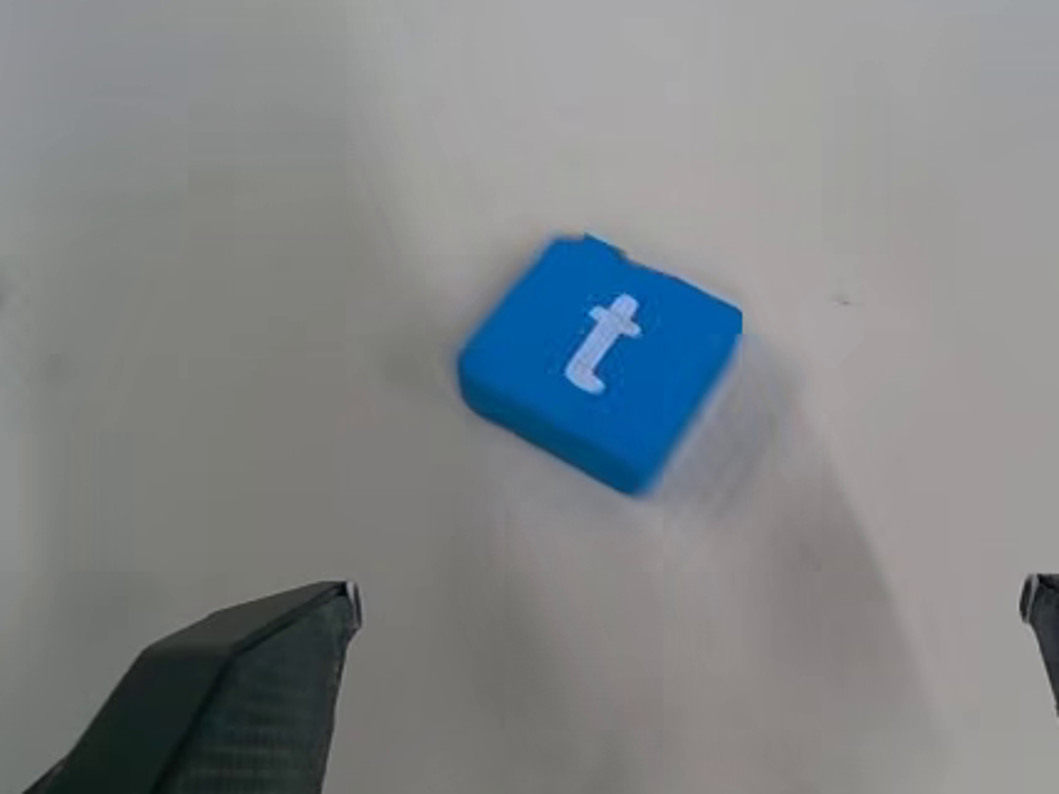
What gripper opening do I need for the blue block in millimeters?

35 mm

